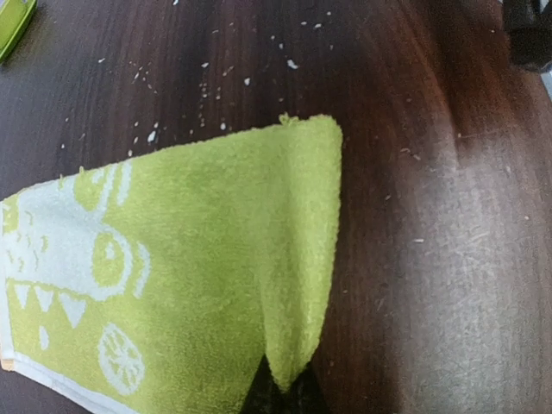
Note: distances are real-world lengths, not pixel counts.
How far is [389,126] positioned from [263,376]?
9.4 centimetres

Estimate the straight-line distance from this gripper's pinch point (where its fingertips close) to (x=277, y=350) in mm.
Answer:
16

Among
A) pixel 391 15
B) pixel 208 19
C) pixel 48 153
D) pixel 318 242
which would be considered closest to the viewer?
pixel 318 242

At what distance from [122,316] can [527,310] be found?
0.516 ft

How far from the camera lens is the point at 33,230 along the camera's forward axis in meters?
0.125

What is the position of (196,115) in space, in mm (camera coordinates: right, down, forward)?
(-40, -46, 124)

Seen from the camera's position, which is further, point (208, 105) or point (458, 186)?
point (208, 105)

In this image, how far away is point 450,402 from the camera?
0.256ft

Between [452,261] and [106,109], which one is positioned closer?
[452,261]

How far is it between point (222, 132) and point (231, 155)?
0.076 feet

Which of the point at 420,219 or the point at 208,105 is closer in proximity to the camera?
the point at 420,219

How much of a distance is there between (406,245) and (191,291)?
0.077 m

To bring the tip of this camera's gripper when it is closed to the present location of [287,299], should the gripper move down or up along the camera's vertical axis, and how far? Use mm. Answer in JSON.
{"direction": "up", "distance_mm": 28}

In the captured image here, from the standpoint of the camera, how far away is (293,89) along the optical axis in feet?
0.368

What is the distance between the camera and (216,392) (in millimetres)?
91

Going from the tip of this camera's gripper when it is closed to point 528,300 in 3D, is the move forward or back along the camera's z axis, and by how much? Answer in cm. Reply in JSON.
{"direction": "back", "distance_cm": 1.7}

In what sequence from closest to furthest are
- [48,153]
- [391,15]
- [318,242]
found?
[318,242]
[391,15]
[48,153]

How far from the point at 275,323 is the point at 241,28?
0.446 feet

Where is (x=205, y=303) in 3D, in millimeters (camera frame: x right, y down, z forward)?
(-27, 31, 97)

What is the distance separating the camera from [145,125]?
5.23 inches

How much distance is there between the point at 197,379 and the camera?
0.306 ft

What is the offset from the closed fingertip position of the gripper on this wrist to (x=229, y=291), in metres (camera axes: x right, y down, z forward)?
(-0.019, -0.027, 0.003)

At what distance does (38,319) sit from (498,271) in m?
0.218

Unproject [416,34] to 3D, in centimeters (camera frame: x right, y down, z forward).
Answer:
(5.7, -7.8, 10.0)

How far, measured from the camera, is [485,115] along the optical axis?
0.088m

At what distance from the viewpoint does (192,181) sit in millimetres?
104

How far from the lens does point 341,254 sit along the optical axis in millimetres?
98
